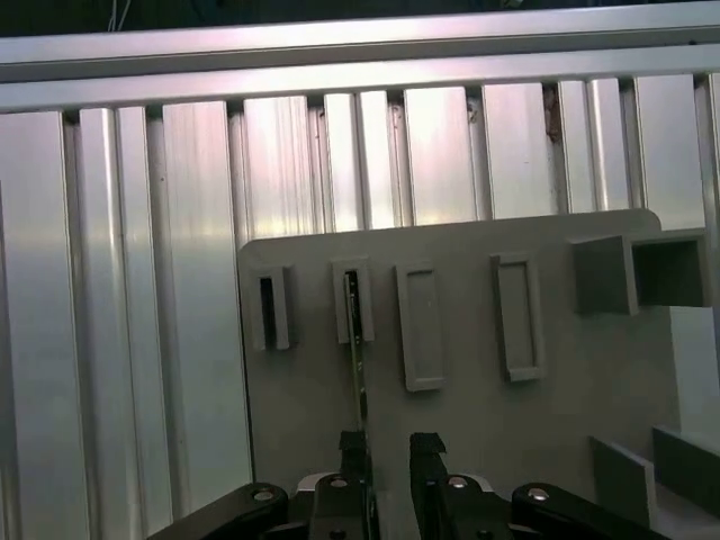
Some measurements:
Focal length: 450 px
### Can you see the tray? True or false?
True.

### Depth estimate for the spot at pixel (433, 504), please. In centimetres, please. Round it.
11 centimetres.

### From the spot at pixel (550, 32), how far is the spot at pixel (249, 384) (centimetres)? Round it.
23 centimetres.

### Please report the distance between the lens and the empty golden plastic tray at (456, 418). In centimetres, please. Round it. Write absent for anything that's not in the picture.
absent

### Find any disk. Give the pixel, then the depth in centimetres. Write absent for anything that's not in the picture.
absent

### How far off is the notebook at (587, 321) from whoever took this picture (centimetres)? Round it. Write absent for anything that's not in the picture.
absent

